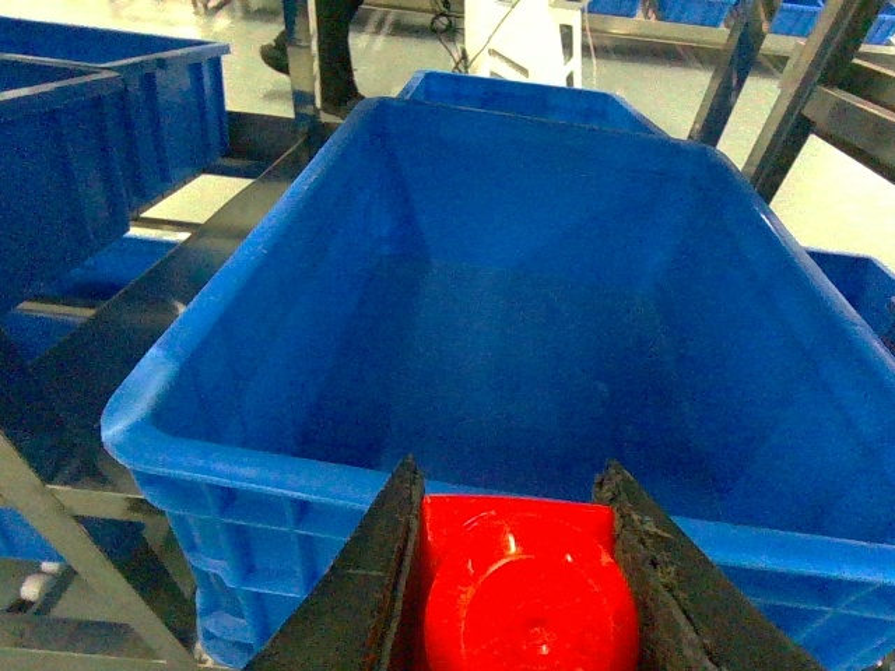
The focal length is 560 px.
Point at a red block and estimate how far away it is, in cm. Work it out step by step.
Pixel: (525, 587)
Endpoints: (423, 582), (627, 582)
Span in pixels = 627 - 423 = 204 px
Real span ≈ 2.8 cm
Distance from the camera = focal length * real span / span in pixels = 560 * 2.8 / 204 = 7.7 cm
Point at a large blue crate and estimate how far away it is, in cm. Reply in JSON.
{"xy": [532, 294], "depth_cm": 58.5}
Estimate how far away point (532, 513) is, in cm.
8.1
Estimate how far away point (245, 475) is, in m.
0.171
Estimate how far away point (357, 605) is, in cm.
6.5
